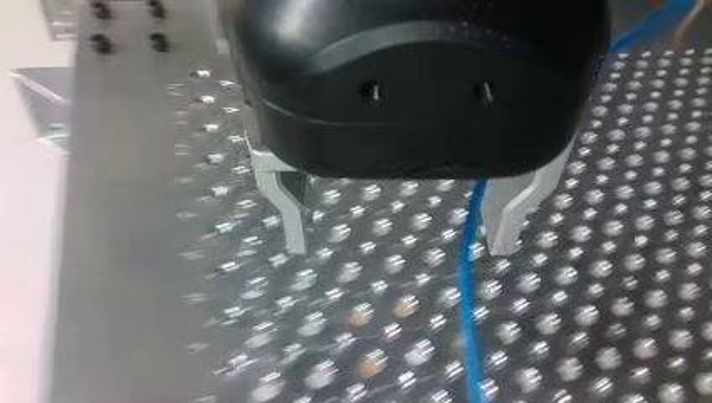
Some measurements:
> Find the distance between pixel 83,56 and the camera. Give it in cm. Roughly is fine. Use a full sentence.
Pixel 83,56 lies at roughly 27 cm from the camera.
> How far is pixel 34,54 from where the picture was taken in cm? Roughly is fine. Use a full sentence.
Pixel 34,54 has a depth from the camera of 33 cm.
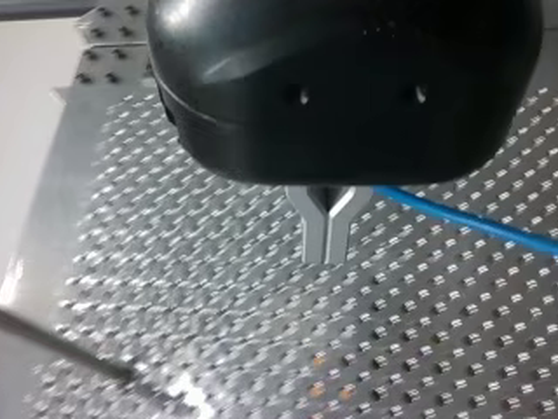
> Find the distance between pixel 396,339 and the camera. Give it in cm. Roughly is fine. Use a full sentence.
Pixel 396,339 lies at roughly 36 cm from the camera.
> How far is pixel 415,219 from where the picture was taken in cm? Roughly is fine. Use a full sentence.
Pixel 415,219 has a depth from the camera of 40 cm.
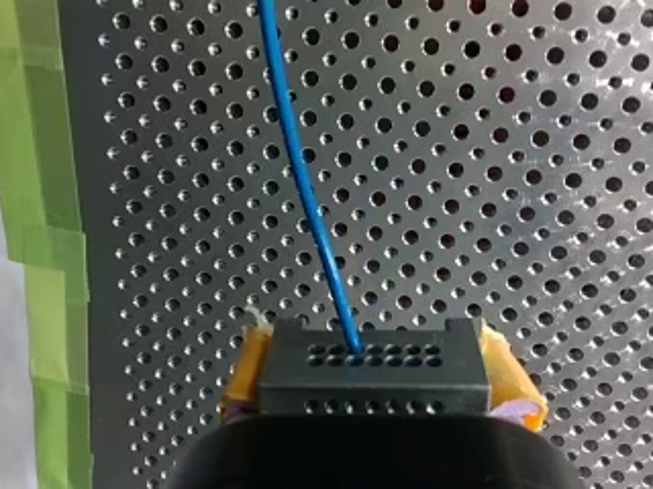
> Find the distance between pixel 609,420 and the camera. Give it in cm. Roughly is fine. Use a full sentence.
Pixel 609,420 lies at roughly 35 cm from the camera.
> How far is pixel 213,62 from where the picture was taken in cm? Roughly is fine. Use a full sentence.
Pixel 213,62 has a depth from the camera of 33 cm.
